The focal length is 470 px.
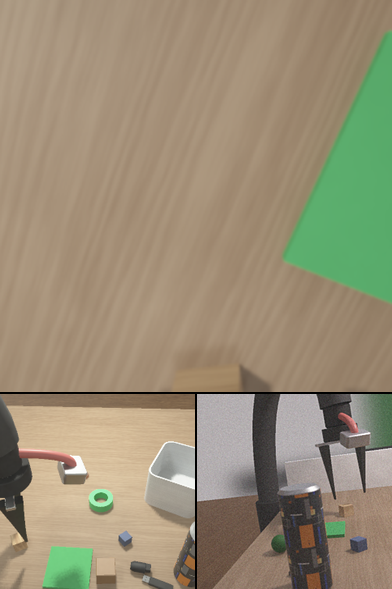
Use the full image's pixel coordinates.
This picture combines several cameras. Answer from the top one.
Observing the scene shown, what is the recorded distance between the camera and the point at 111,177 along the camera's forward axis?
0.168m

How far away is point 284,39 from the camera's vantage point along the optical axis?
0.154 metres

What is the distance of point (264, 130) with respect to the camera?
0.160 meters

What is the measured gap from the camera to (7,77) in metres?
0.164

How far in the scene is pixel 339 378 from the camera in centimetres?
17.8

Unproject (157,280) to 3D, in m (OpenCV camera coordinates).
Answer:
(-0.014, 0.032, 0.175)

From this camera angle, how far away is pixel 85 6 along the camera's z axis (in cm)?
15.7

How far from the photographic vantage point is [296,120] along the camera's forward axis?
0.520 ft

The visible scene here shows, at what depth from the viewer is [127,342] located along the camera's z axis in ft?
0.597

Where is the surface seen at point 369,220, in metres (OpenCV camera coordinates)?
(0.060, 0.008, 0.157)

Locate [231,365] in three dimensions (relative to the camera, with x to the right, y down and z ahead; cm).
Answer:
(1.4, 6.7, 18.0)

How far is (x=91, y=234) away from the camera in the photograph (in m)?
0.174
